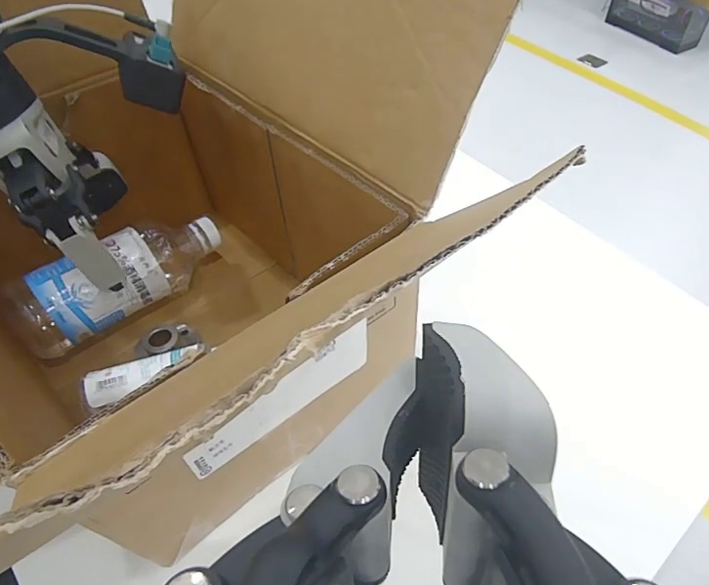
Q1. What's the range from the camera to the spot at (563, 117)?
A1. Approximately 77.5 in.

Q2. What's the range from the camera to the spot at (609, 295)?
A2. Approximately 17.7 in.

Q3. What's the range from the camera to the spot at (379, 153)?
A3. Approximately 12.1 in.

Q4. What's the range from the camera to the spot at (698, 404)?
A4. Approximately 14.2 in.

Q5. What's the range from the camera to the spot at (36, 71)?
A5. Approximately 14.8 in.

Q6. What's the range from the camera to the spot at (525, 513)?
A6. Approximately 2.8 in.

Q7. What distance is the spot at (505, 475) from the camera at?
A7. Approximately 3.0 in.

